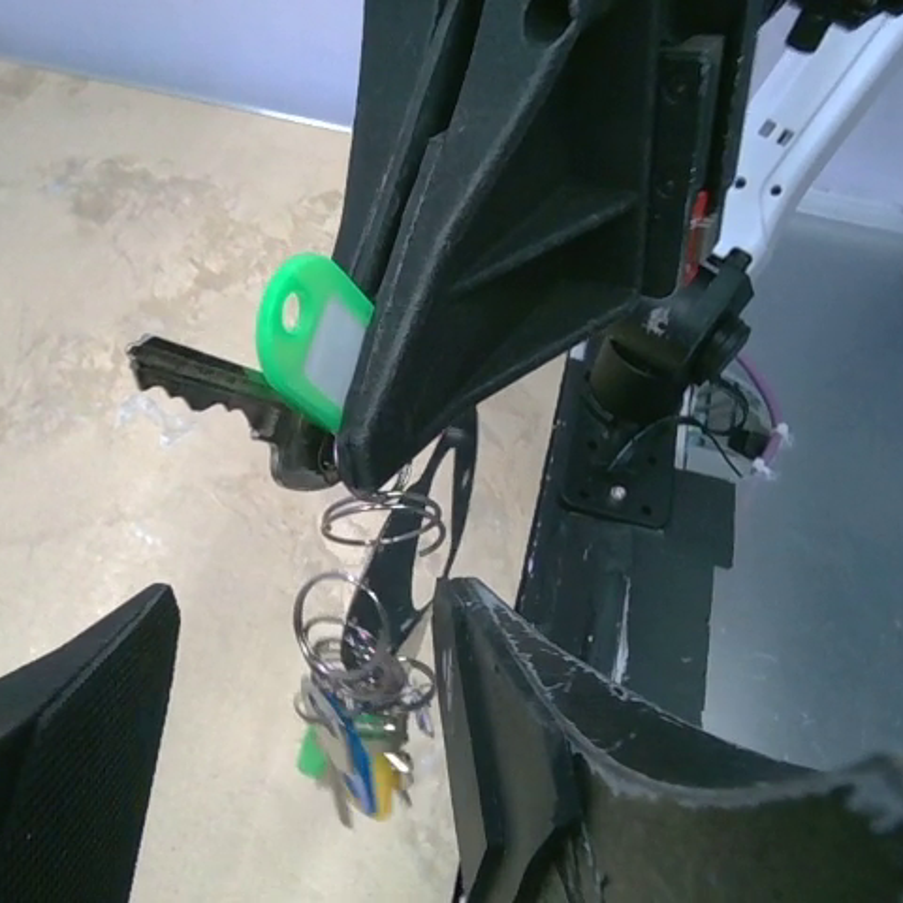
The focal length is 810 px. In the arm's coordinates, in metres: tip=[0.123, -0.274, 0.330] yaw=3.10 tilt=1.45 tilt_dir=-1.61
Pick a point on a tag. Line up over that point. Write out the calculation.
Tag: at (311, 335)
Where the gripper would land: (330, 864)
Error right in the picture ~ -0.001 m
Error up in the picture ~ 0.022 m
Picture right, in the arm's axes = (cos(yaw), sin(yaw)) = (cos(3.10), sin(3.10)) = (-0.999, 0.042)
Picture up, in the arm's axes = (-sin(yaw), cos(yaw)) = (-0.042, -0.999)
Move = error right * picture right + error up * picture up = -0.001 * (-0.999, 0.042) + 0.022 * (-0.042, -0.999) = (0.000, -0.022) m
Target = tip + move = (0.123, -0.274) + (0.000, -0.022) = (0.123, -0.296) m
Length of the move = sqrt(0.000**2 + (-0.022)**2) = 0.022 m
Lined up before the move (within 0.02 m)? 0.022 >= 0.02, so no
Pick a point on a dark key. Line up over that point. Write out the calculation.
Dark key: at (198, 384)
Where the gripper would land: (330, 864)
Error right in the picture ~ -0.016 m
Error up in the picture ~ 0.008 m
Picture right, in the arm's axes = (cos(yaw), sin(yaw)) = (cos(3.10), sin(3.10)) = (-0.999, 0.042)
Picture up, in the arm's axes = (-sin(yaw), cos(yaw)) = (-0.042, -0.999)
Move = error right * picture right + error up * picture up = -0.016 * (-0.999, 0.042) + 0.008 * (-0.042, -0.999) = (0.016, -0.009) m
Target = tip + move = (0.123, -0.274) + (0.016, -0.009) = (0.139, -0.283) m
Length of the move = sqrt(0.016**2 + (-0.009)**2) = 0.018 m
Lined up before the move (within 0.02 m)? 0.018 < 0.02, so yes
